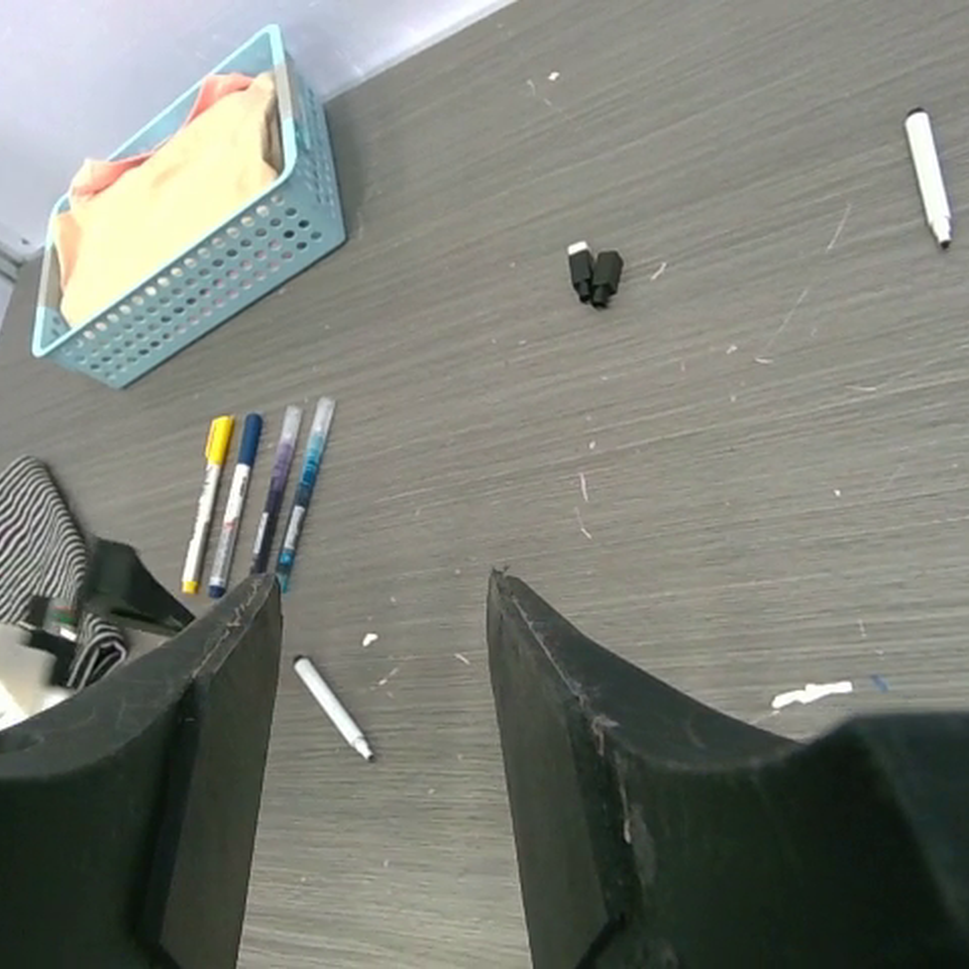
1. How far left or right should I steer the arm to line up with the white pen at 917,122? I need it in mm. Reply in plain English.
Centering the tool tip on the white pen at 917,122 calls for a sideways translation of 267 millimetres to the right.
2. Along the line the hand is pointing, how far ahead of the fingertips does the white pen at 917,122 lie? I need it in mm. Reply in plain English.
For the fingertips to be even with the white pen at 917,122, the arm must advance 313 millimetres.
